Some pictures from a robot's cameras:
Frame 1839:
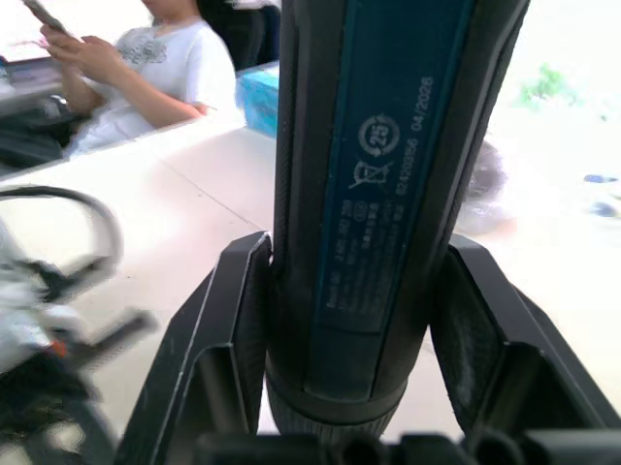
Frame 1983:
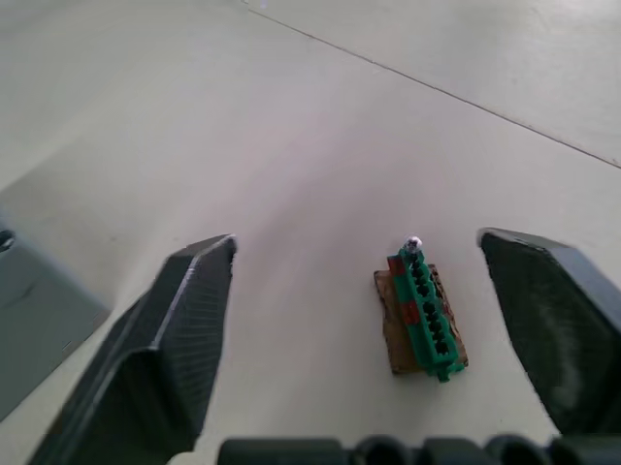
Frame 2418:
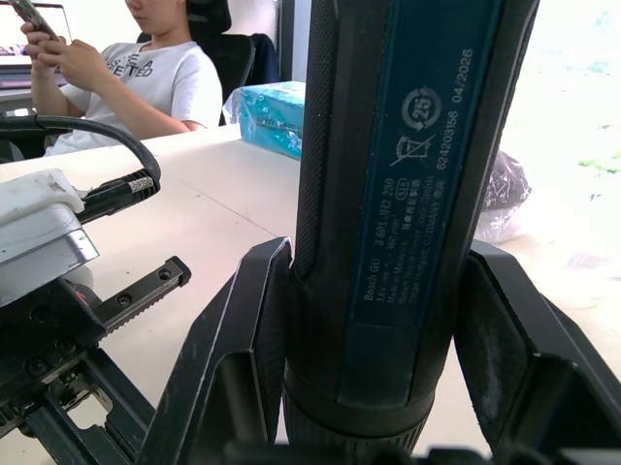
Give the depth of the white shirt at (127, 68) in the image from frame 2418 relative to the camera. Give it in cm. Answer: 96.8 centimeters
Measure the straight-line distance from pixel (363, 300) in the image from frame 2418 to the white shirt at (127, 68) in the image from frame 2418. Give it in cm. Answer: 110.6 centimeters
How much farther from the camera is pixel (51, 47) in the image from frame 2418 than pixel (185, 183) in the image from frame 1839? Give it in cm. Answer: 23.5 centimeters
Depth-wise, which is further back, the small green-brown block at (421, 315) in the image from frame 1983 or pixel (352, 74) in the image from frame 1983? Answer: Pixel (352, 74) in the image from frame 1983
